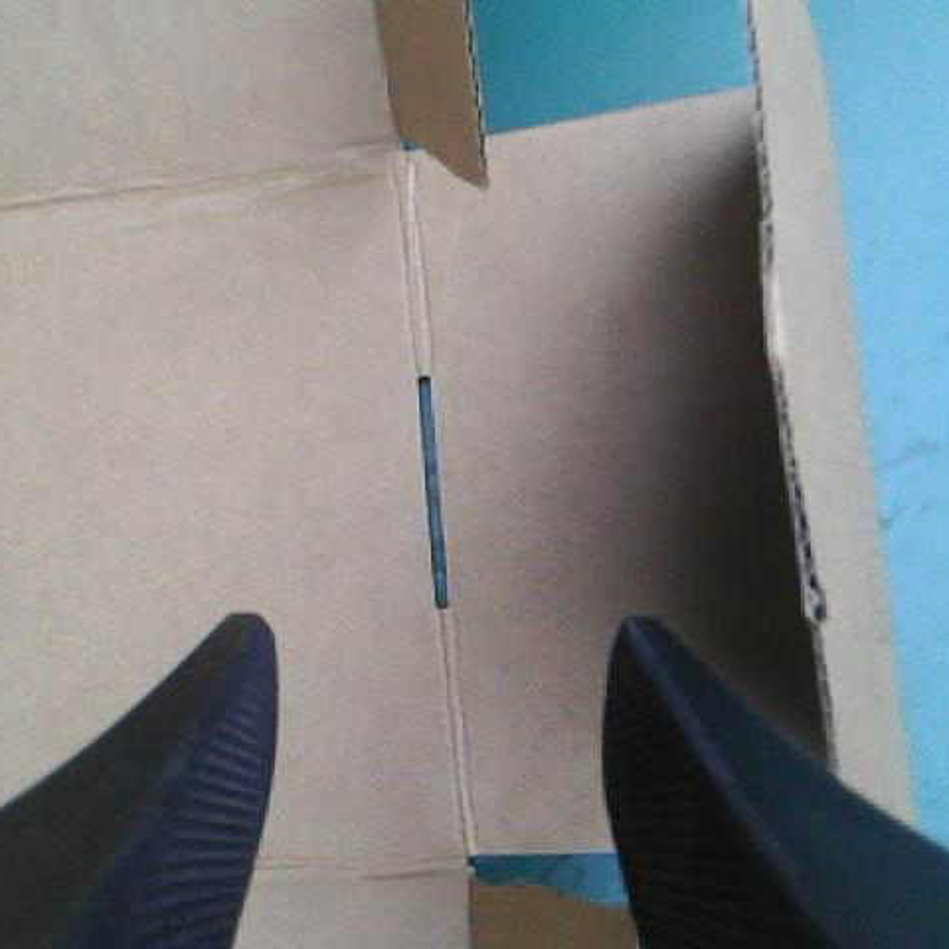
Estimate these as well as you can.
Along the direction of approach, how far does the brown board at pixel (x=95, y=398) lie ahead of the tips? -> Approx. 15.1 centimetres.
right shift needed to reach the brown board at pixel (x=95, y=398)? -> no
